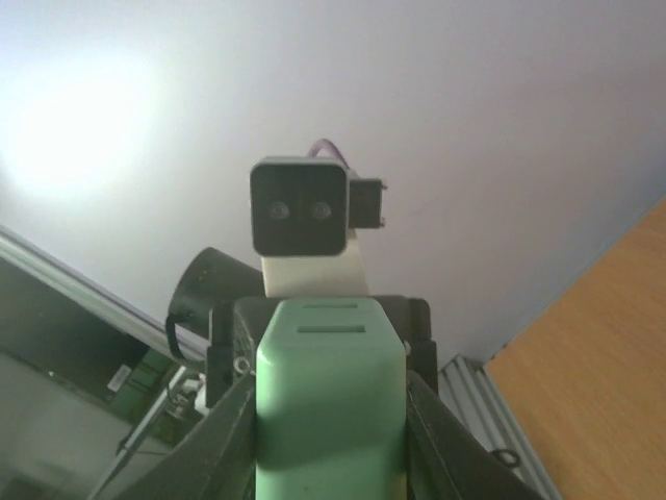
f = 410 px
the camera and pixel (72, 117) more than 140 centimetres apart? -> no
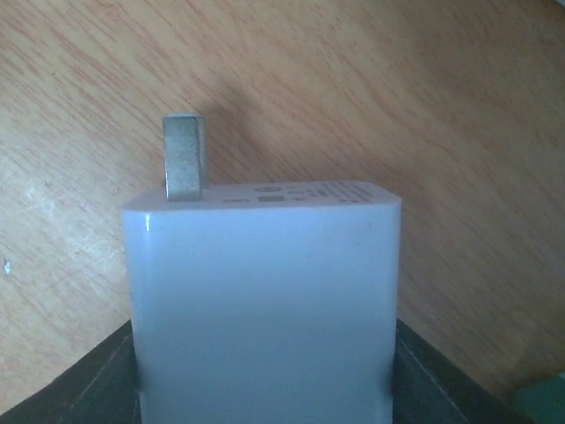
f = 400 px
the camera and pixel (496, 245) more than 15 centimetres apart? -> no
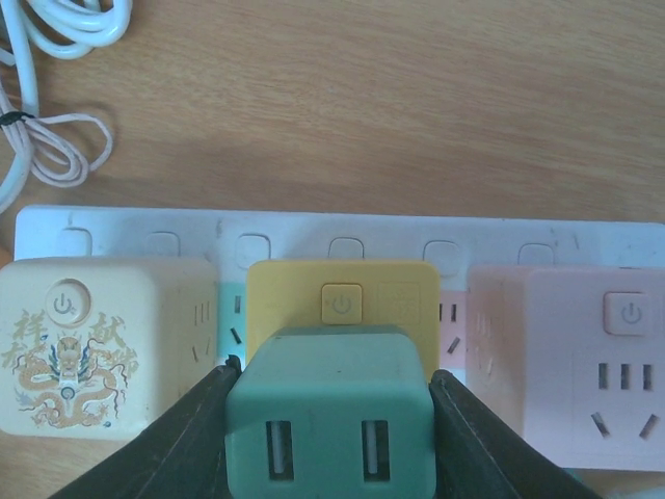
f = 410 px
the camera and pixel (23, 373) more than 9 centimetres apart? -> yes
